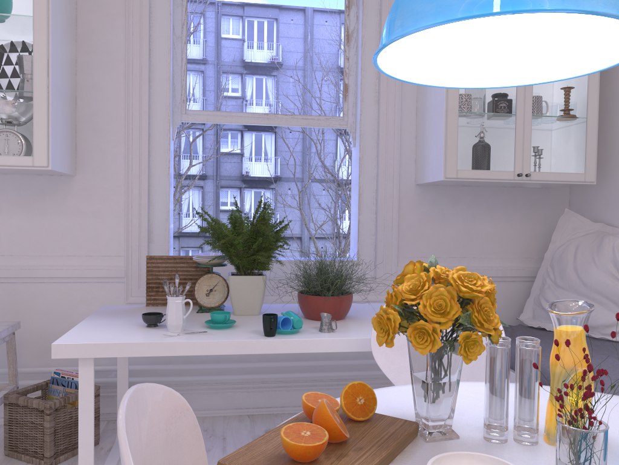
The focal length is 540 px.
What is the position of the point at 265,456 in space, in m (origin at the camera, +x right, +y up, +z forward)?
(-0.07, -0.38, 0.90)

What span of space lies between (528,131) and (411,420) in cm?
197

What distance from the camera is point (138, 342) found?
1.81m

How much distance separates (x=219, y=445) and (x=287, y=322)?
2.77ft

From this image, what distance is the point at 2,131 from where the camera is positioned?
2293mm

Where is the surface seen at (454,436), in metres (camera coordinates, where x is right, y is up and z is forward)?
(0.28, -0.39, 1.04)

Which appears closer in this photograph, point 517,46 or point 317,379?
point 517,46

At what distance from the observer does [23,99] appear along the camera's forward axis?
2301 mm

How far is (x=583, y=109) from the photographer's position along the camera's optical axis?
270cm

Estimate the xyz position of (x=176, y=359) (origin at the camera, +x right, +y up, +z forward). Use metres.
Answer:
(-0.70, -0.67, 2.83)

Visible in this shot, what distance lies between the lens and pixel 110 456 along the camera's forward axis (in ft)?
7.53

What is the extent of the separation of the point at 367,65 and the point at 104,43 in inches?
54.4

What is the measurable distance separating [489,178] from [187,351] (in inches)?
65.7

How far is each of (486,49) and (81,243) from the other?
85.1 inches

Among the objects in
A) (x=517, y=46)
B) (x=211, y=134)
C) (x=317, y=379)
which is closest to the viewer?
(x=517, y=46)

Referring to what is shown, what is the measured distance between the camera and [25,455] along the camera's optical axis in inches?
89.0

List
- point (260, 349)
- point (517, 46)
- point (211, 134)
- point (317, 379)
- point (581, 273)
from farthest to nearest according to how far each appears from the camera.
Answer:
point (211, 134) → point (317, 379) → point (581, 273) → point (260, 349) → point (517, 46)

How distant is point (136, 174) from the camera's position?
9.04 feet

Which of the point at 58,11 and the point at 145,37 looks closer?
the point at 58,11

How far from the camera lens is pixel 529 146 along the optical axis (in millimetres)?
2660

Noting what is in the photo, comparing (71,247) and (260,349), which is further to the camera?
(71,247)

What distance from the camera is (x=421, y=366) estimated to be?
1.04m

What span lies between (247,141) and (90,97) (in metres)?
3.47
